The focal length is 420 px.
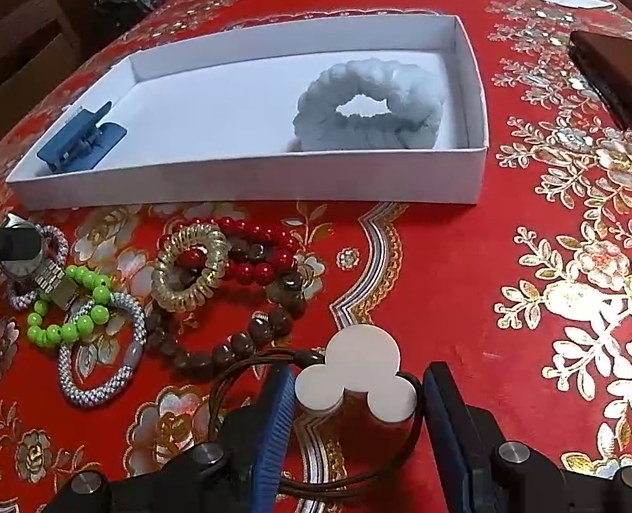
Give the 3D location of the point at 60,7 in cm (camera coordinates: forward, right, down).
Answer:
(77.1, -66.7, -63.5)

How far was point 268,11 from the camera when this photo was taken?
489 millimetres

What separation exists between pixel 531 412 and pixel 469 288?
59 millimetres

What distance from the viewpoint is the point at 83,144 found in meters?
0.284

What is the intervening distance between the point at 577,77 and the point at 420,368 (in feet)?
0.944

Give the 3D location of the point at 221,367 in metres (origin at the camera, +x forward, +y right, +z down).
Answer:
(0.159, -0.038, 0.044)

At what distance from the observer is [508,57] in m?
0.303

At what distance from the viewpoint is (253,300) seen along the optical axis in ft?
0.597

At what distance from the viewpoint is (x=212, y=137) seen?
10.86 inches

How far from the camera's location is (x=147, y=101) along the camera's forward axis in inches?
13.92

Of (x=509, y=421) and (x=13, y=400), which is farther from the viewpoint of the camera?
(x=13, y=400)

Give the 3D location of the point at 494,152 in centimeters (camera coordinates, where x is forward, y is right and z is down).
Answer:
(22.0, 10.2, -6.1)

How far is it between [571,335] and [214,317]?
0.496 feet

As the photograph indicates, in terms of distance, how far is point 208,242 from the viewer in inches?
6.90

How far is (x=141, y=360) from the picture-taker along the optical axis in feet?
0.561

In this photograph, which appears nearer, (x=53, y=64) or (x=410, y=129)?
(x=410, y=129)

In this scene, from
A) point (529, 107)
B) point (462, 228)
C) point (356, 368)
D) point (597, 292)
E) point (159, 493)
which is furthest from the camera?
point (529, 107)

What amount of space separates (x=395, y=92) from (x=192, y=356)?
0.152 m

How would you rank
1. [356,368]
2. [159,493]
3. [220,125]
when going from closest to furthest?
[159,493] < [356,368] < [220,125]

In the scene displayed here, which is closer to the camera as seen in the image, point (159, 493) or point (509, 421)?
point (159, 493)

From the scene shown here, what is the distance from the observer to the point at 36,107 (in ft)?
1.552

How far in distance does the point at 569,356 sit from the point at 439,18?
0.953 ft

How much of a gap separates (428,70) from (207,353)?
10.38 inches
